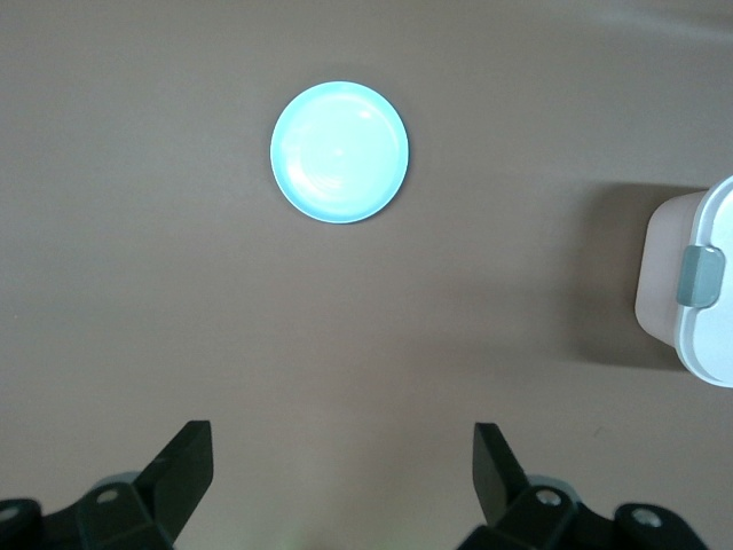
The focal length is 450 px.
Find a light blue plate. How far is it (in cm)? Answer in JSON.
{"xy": [339, 151], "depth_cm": 60.7}
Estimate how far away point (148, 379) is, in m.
0.67
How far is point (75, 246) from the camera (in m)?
0.64
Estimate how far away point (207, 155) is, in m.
0.62
